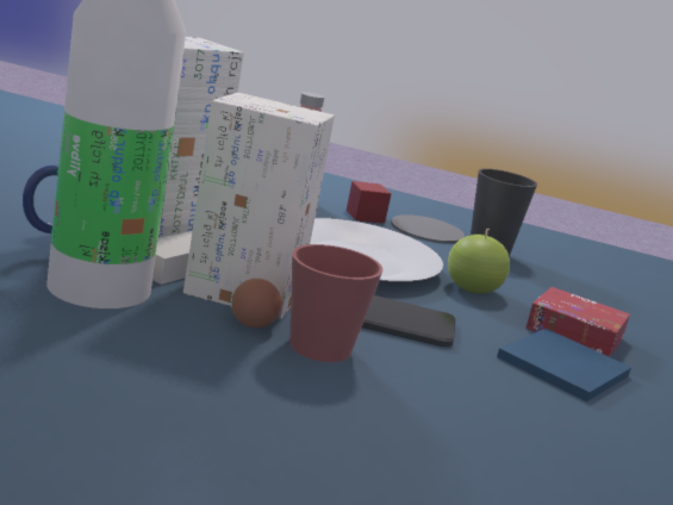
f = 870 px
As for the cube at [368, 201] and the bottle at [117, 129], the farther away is the cube.
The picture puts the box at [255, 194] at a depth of 0.75 m.
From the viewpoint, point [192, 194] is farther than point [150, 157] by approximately 0.17 m.
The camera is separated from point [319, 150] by 0.76 m.
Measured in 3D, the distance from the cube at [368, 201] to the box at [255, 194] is 0.38 m.
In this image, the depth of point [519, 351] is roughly 0.79 m.
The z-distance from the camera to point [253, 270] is 0.77 m.
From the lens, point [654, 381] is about 0.80 m away.
